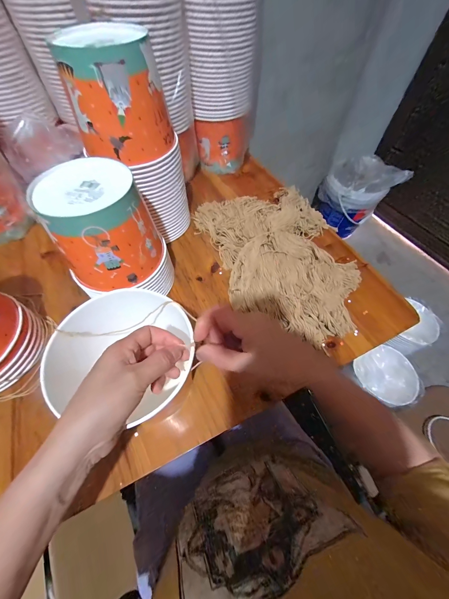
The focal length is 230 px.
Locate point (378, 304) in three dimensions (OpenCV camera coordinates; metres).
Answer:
(0.293, 0.009, 0.446)

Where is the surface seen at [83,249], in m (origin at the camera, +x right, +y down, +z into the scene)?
(-0.187, -0.066, 0.312)

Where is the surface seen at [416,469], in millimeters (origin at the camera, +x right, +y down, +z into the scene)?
(208, 185, 255)

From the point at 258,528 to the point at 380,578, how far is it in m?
0.107

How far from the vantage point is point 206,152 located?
2.122 feet

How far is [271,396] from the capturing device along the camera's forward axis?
36.6 centimetres

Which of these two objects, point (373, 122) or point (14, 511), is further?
point (373, 122)

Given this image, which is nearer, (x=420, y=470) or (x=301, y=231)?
(x=420, y=470)

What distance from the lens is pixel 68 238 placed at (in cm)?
29.8

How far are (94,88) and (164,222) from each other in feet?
0.714

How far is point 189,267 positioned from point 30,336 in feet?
0.987

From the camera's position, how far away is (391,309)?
440mm

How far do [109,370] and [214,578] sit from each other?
197 mm

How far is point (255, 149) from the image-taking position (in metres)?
1.435

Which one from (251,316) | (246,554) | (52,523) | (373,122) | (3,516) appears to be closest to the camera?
(3,516)

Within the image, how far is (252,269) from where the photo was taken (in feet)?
1.470

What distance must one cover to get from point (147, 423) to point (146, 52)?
0.519 meters

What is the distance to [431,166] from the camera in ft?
3.685

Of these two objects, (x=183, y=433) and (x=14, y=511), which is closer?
(x=14, y=511)

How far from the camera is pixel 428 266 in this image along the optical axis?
140.5cm

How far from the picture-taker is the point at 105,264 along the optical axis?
0.334 m

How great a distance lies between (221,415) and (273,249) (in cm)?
30.9

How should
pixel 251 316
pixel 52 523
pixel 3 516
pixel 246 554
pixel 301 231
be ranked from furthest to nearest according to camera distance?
pixel 301 231 > pixel 251 316 > pixel 246 554 > pixel 52 523 > pixel 3 516
